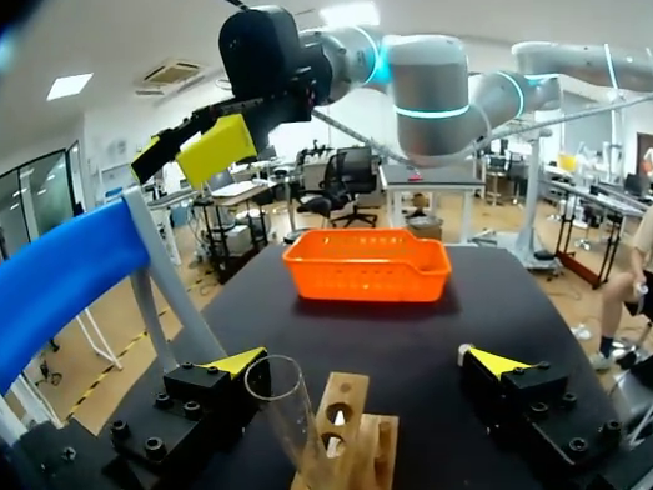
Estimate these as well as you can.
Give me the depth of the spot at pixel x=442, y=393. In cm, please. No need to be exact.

~26 cm.

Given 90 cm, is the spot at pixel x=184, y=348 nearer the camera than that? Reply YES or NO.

YES.

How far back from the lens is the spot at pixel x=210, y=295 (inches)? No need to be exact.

~81 in.

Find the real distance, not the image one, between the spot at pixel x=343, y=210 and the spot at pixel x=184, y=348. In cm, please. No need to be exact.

~321 cm.

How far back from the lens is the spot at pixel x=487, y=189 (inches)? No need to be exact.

~158 in.

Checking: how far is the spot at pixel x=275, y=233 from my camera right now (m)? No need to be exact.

~3.26 m.

